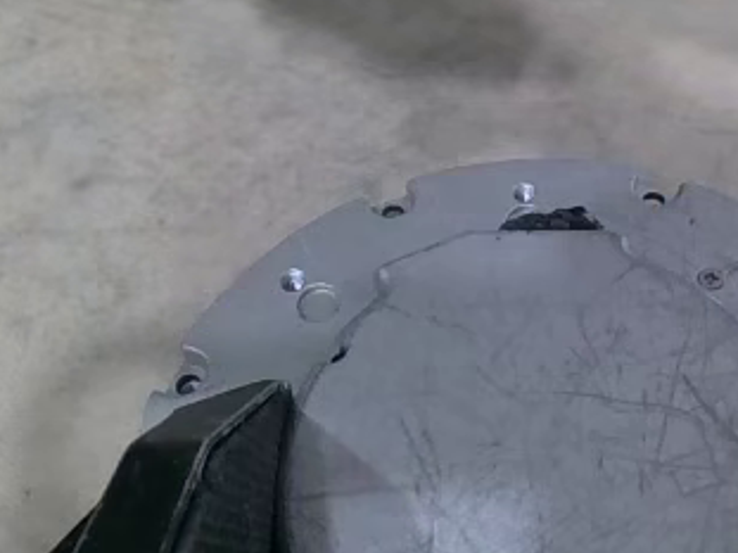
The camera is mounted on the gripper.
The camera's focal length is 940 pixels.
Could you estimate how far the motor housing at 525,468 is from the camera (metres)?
0.094
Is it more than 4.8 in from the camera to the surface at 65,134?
Yes
